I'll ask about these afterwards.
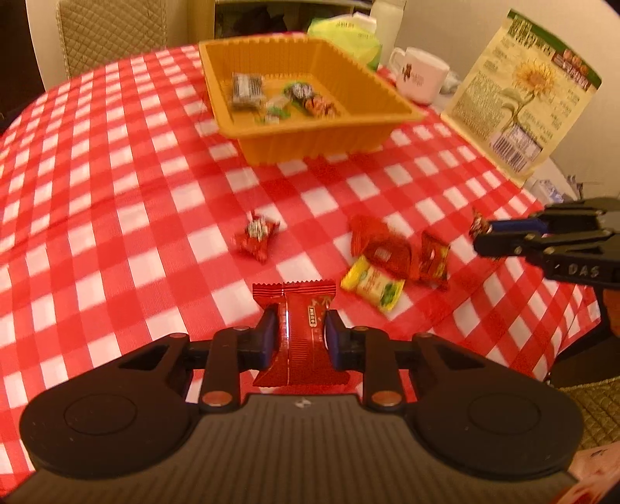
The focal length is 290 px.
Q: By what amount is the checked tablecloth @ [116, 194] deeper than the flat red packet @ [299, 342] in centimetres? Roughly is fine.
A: 10cm.
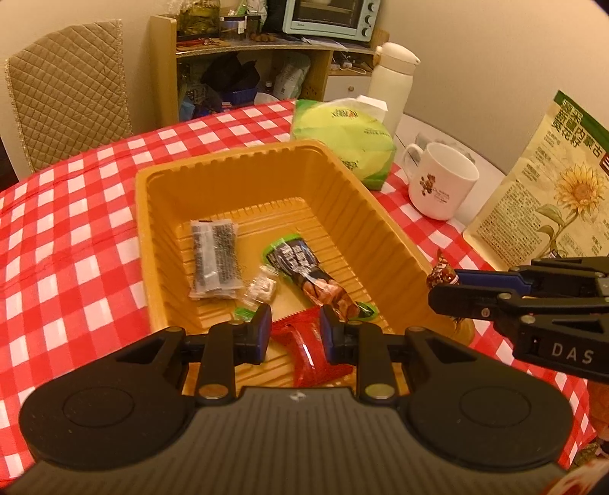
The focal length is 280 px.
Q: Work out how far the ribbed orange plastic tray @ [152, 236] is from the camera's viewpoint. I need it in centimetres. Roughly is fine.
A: 20cm.
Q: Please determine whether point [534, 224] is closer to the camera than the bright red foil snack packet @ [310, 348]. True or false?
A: False.
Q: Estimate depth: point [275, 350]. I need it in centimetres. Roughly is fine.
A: 22cm.
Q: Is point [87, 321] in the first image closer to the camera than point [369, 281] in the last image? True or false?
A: True.
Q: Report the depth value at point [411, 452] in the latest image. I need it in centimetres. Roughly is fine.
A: 4cm.
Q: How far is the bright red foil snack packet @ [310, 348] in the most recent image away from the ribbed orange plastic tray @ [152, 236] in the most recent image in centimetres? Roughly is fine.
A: 15cm.
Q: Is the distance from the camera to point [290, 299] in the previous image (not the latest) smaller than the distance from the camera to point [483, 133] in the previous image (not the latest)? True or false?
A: True.
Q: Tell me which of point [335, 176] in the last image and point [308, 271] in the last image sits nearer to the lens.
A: Point [308, 271] in the last image.
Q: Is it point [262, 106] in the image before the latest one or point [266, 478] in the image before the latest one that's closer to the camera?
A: Point [266, 478] in the image before the latest one.
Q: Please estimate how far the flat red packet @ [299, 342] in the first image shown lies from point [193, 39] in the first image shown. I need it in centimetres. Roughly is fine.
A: 135cm.
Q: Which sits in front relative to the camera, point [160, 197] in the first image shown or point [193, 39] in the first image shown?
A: Point [160, 197] in the first image shown.
